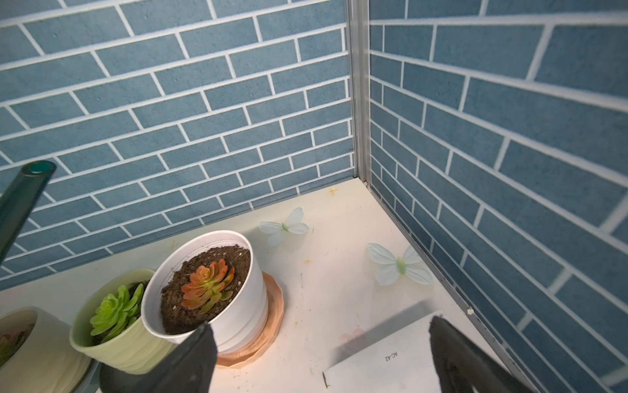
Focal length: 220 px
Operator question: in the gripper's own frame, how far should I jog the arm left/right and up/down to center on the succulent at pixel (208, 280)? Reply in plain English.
You'd move 0.134 m left and 0.109 m down.
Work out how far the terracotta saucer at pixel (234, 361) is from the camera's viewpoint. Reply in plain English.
Around 0.295 m.
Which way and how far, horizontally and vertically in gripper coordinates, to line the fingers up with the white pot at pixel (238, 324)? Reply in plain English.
Shift 0.091 m left and 0.139 m down.
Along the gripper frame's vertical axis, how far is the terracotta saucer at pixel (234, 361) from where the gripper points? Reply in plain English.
Offset is 0.220 m down.
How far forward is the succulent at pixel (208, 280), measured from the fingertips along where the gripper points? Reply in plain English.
Looks like 0.137 m.
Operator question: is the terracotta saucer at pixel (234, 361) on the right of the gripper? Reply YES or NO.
NO
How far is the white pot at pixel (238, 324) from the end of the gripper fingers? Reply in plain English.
About 0.197 m.
